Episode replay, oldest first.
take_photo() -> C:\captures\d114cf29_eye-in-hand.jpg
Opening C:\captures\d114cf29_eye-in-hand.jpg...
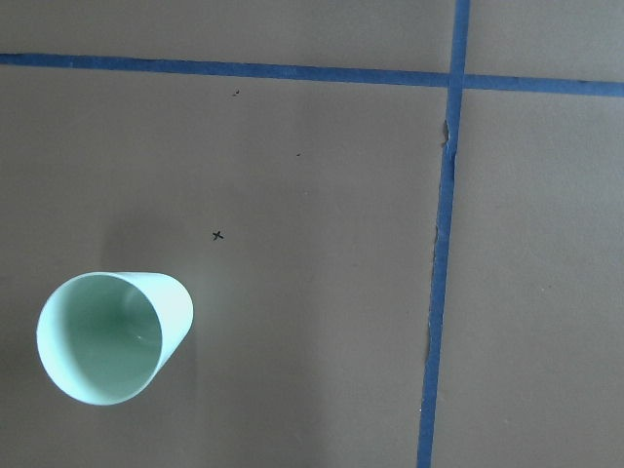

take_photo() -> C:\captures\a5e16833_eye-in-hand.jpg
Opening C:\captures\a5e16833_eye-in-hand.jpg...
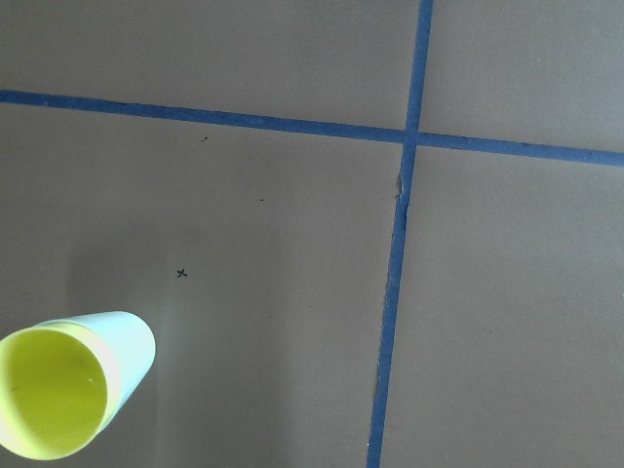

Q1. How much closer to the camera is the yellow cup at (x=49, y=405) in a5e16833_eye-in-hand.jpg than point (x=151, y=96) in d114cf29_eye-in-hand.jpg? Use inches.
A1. 1.7 inches.

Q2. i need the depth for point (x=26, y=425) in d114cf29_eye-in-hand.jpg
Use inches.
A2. About 13.7 inches.

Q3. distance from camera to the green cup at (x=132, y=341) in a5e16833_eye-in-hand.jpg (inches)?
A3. About 12.1 inches.

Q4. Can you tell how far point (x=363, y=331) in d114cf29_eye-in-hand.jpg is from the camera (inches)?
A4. About 13.0 inches.

